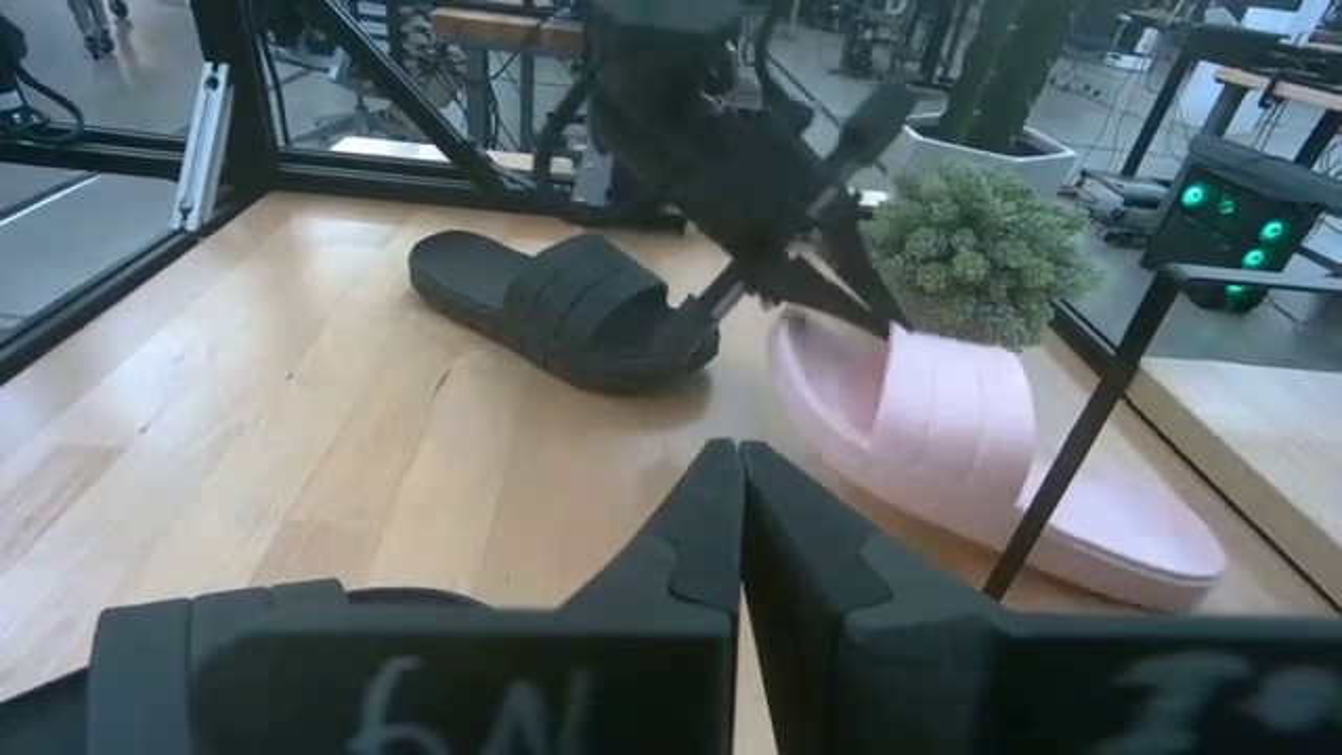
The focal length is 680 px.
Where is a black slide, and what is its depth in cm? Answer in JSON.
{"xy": [567, 305], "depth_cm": 42.3}
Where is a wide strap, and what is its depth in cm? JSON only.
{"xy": [156, 638], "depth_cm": 19.9}
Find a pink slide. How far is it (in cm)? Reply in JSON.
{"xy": [911, 407], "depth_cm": 31.9}
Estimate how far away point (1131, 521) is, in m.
0.351
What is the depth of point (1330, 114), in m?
2.732
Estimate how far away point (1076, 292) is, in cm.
42.4
